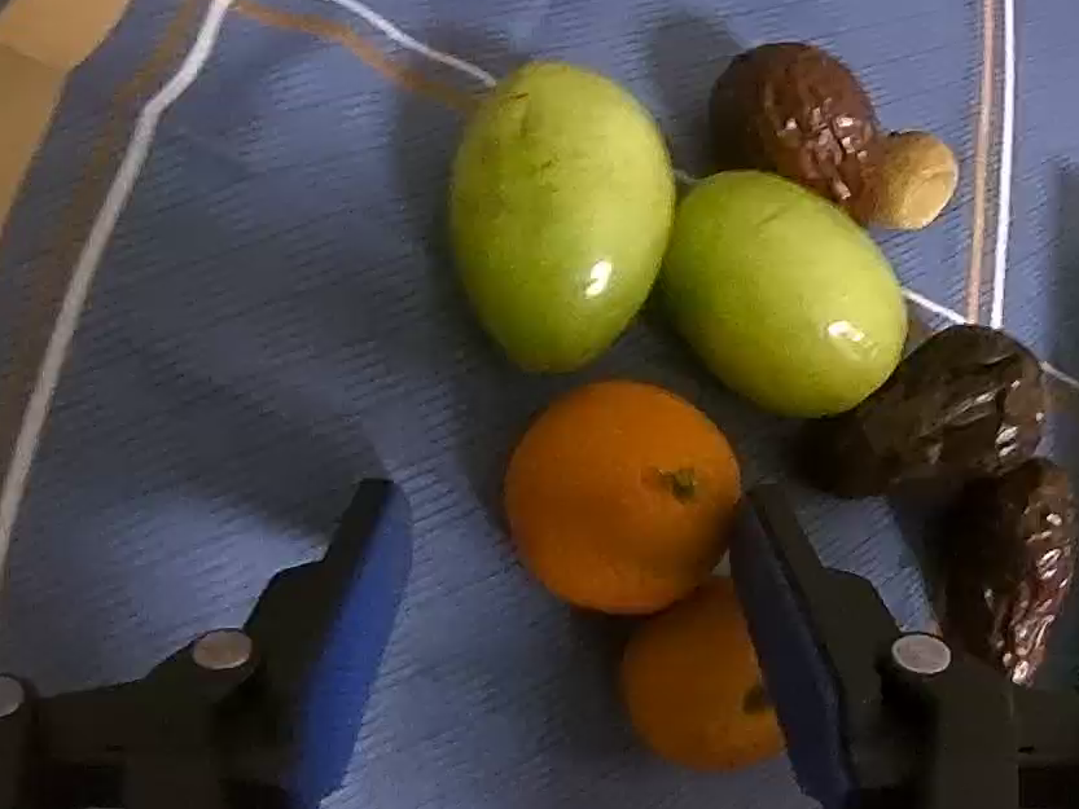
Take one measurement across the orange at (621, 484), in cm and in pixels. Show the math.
Physical size ≈ 3.7 cm
Edge pixels: (584, 607), (652, 386)
Apparent size = √((652 − 584)² + (607 − 386)²) = 231 px
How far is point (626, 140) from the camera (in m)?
0.13
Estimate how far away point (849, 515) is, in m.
0.16
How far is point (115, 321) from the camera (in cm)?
12.2
